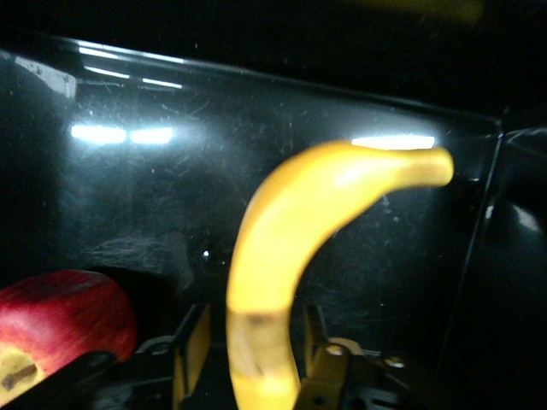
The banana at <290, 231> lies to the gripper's right.
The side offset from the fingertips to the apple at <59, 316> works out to 84 mm left.
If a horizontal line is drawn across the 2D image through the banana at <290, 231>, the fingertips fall below it.
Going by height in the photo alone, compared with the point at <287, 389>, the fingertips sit higher.
